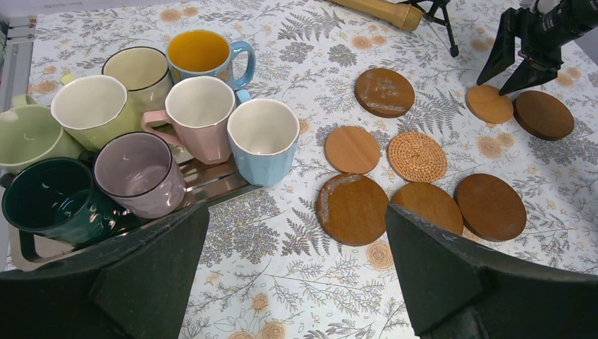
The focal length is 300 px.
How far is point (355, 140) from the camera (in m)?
0.49
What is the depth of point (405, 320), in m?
0.39
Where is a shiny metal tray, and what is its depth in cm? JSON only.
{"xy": [216, 183], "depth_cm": 44.0}
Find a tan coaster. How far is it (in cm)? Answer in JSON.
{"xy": [416, 153], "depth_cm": 49.8}
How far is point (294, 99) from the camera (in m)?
0.53
